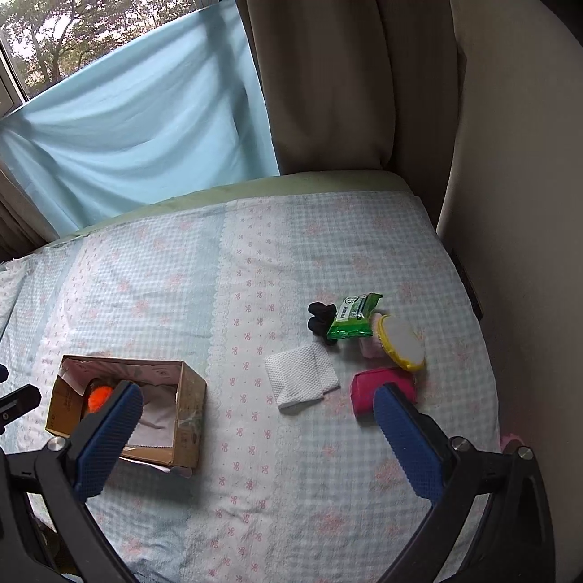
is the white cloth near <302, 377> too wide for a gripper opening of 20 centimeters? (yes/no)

No.

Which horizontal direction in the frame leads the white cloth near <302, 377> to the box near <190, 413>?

Left.

